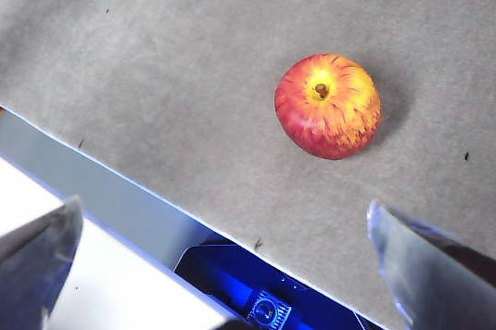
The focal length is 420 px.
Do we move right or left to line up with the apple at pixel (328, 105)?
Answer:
right
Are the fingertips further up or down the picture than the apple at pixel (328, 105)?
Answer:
Down.
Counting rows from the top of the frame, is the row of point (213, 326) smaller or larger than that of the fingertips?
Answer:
Larger.
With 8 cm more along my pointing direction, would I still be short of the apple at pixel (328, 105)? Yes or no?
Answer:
Yes.
